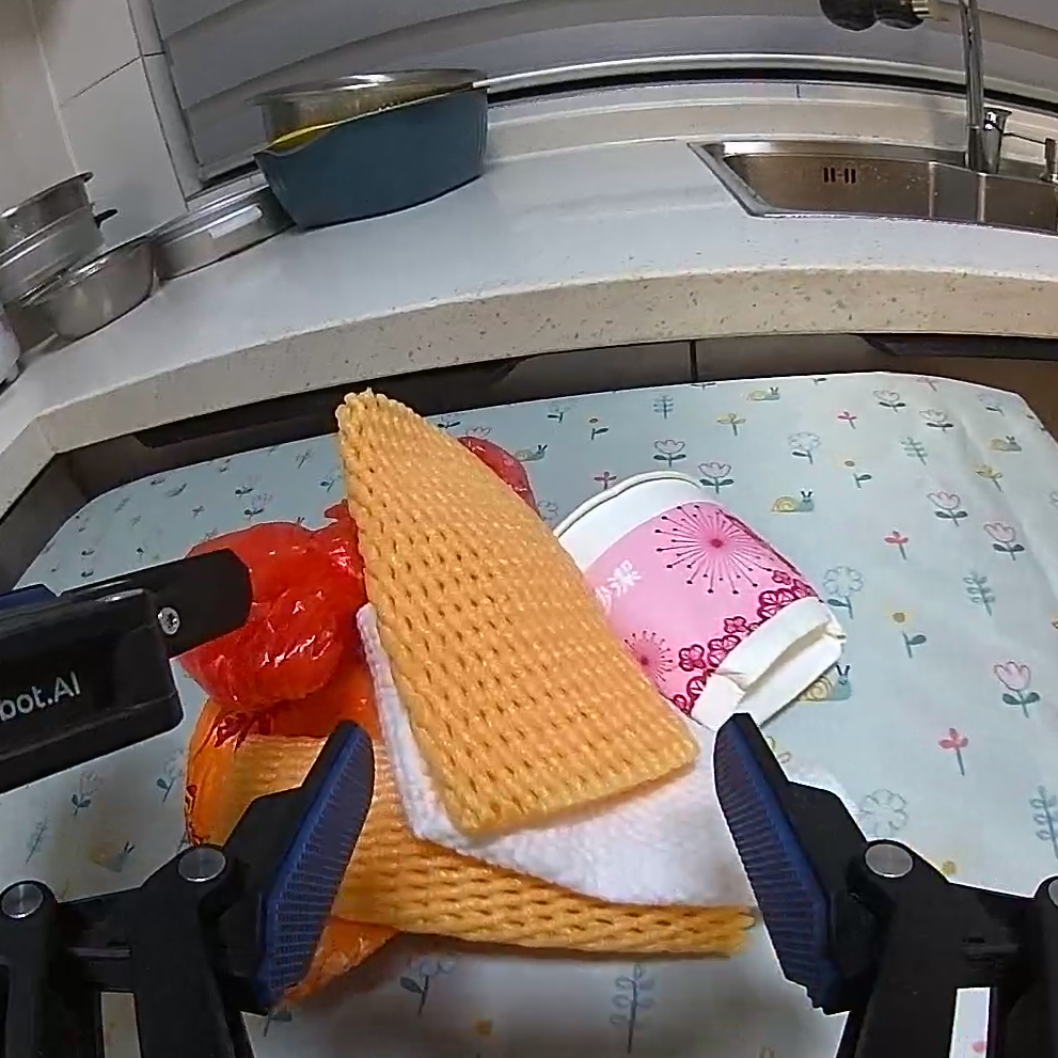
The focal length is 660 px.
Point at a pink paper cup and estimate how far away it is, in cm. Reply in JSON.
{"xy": [704, 603], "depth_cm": 19.9}
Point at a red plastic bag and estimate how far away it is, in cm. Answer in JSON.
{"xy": [295, 637], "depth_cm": 16.0}
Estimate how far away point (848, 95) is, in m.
0.653
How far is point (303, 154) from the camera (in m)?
0.538
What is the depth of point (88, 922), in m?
0.063
